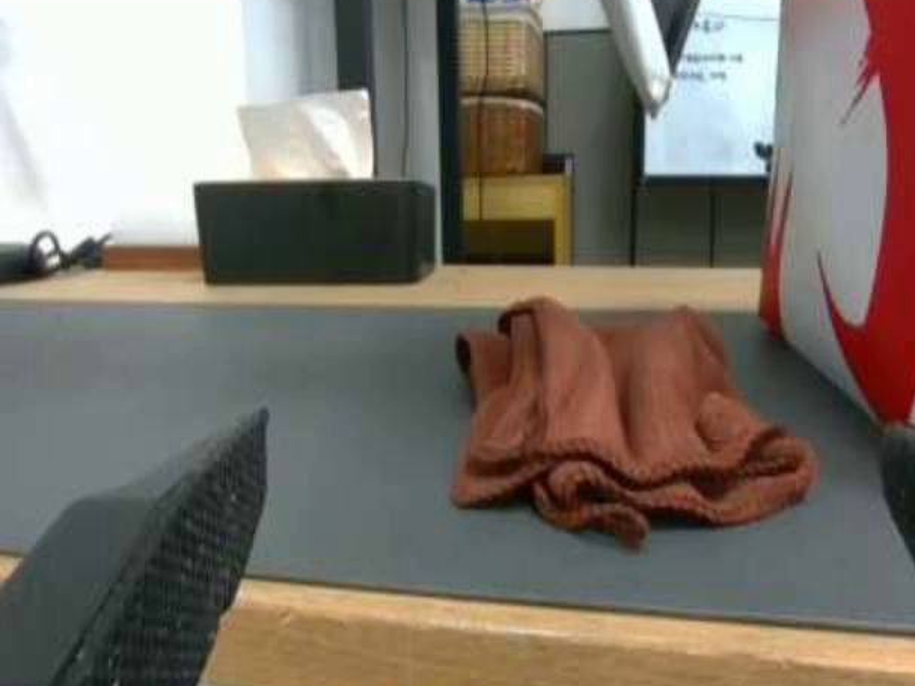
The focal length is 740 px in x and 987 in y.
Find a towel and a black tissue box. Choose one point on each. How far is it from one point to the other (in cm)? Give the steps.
Towel: pixel (594, 436), depth ~ 25.9 cm
Black tissue box: pixel (333, 229), depth ~ 75.5 cm
Offset in the image plane ~ 25.4 cm
Depth offset = 75.5 - 25.9 = 49.6 cm
Distance = sqrt(offset in the image plane**2 + depth offset**2) = sqrt(25.4**2 + 49.6**2) = 55.7 cm
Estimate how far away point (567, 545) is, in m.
0.239
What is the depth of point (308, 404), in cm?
38.6
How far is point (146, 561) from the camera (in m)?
0.086
